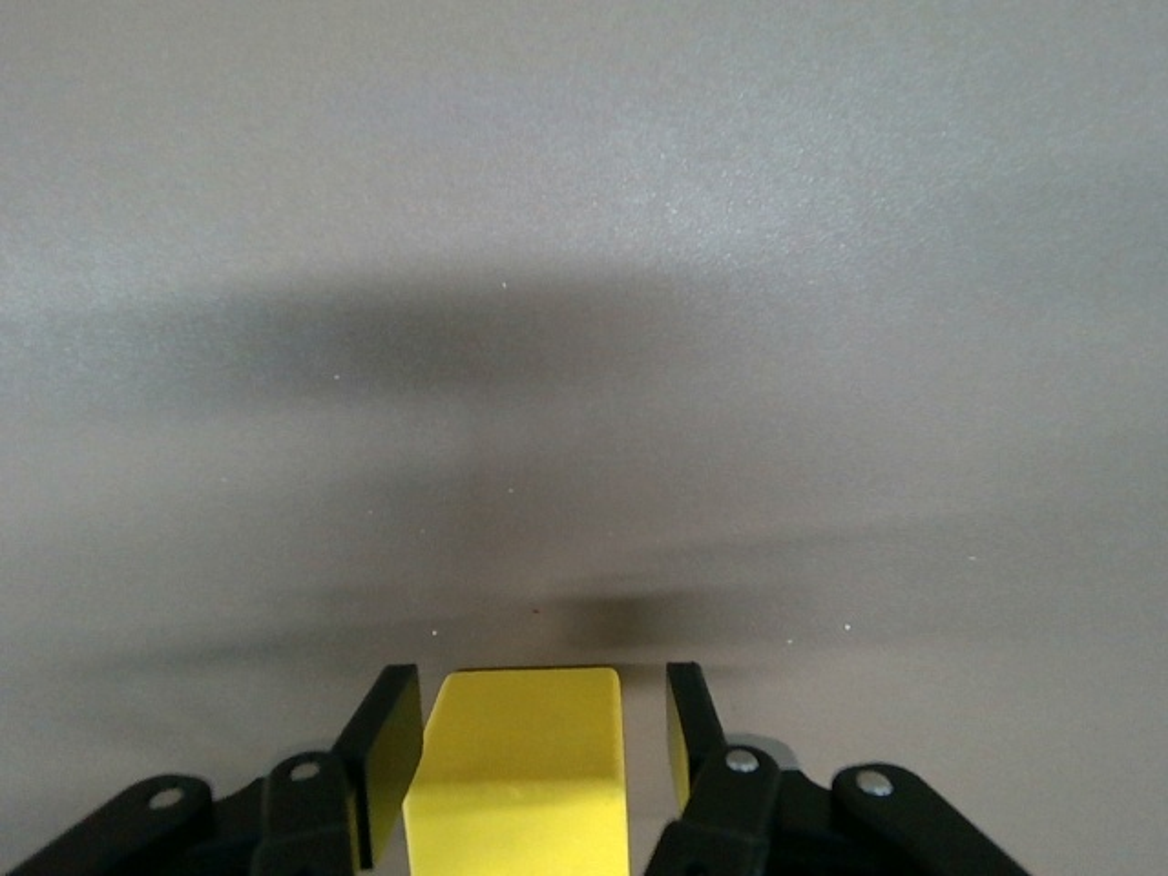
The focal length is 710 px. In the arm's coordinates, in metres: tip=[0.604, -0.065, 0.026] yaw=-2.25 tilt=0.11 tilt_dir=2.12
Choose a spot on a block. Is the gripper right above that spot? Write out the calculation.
Block: at (517, 767)
Going straight down, the gripper lands at: (552, 630)
Gap right in the image ≈ -0.005 m
Gap up in the image ≈ -0.012 m
Image right, in the arm's axes = (cos(yaw), sin(yaw)) = (cos(-2.25), sin(-2.25)) = (-0.628, -0.778)
Image up, in the arm's axes = (-sin(yaw), cos(yaw)) = (0.778, -0.628)
Move = gap right · image right + gap up · image up = -0.005 · (-0.628, -0.778) + (-0.012) · (0.778, -0.628) = (-0.006, 0.011) m
New position = tip + move = (0.604, -0.065) + (-0.006, 0.011) = (0.598, -0.054) m
Length of the move = √((-0.006)² + 0.011²) = 0.013 m
Lined up (within 0.02 m)? 0.013 < 0.02, so yes
